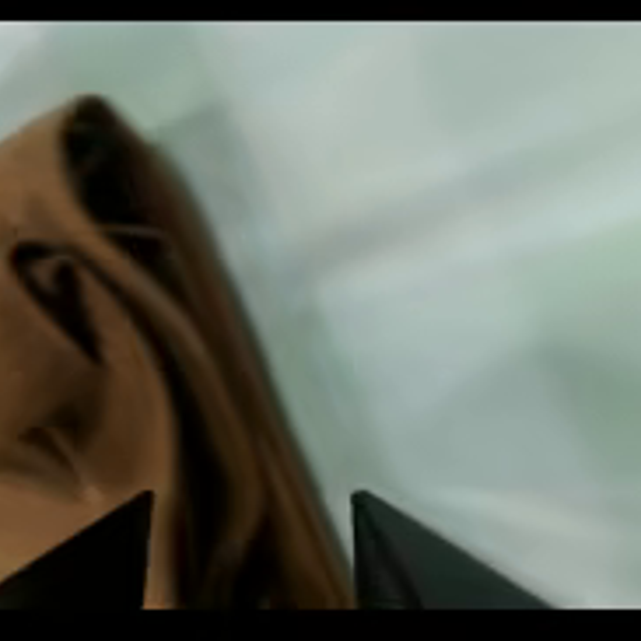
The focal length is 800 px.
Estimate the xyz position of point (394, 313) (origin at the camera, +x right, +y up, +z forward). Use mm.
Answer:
(15, 1, 168)

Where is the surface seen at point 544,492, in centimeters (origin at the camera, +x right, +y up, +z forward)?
(4.5, -3.5, 16.5)

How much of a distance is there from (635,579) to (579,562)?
1.0 cm

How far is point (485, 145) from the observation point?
0.14 meters

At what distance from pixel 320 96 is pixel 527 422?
0.248ft

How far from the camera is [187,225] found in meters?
0.18

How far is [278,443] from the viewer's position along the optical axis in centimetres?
18.9

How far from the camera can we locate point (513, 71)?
0.14 metres

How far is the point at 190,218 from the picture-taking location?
0.602 ft

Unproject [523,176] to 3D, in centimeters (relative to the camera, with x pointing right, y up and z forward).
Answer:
(3.5, 2.5, 14.4)

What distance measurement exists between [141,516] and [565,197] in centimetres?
10.7

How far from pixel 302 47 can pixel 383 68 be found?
1.8cm

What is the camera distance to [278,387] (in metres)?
0.19

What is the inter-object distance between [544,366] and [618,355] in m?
0.01

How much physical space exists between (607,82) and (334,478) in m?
0.11

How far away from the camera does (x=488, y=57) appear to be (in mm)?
140

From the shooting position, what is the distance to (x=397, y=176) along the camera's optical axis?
0.16 m

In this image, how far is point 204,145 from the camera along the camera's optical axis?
0.18m
